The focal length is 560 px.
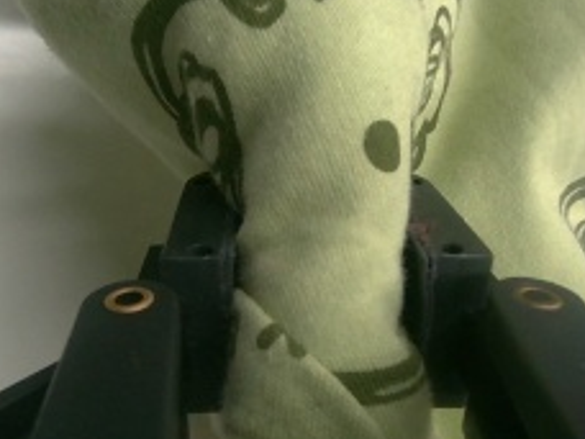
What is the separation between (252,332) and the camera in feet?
0.261

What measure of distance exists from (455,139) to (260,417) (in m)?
0.074

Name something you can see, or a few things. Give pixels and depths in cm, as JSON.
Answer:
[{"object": "green printed cloth", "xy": [334, 137], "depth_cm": 8.0}]

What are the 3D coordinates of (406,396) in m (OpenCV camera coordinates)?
(0.017, 0.026, 0.080)

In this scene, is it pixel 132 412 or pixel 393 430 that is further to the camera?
pixel 393 430

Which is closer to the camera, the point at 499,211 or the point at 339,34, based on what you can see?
the point at 339,34

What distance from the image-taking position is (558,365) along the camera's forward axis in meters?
0.066

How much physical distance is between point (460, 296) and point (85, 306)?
0.054m

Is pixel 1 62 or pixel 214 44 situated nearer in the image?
pixel 214 44

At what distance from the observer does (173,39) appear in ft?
0.284

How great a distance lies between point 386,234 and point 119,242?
0.328 feet

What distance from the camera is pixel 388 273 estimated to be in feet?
0.267

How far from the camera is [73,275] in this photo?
14.9 centimetres

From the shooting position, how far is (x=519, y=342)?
0.230 feet

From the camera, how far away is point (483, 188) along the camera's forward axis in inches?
4.66

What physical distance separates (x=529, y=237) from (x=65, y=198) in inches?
4.69

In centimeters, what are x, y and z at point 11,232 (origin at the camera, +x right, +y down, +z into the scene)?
(-7.4, 0.3, 14.4)

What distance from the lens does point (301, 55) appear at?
8.2 centimetres
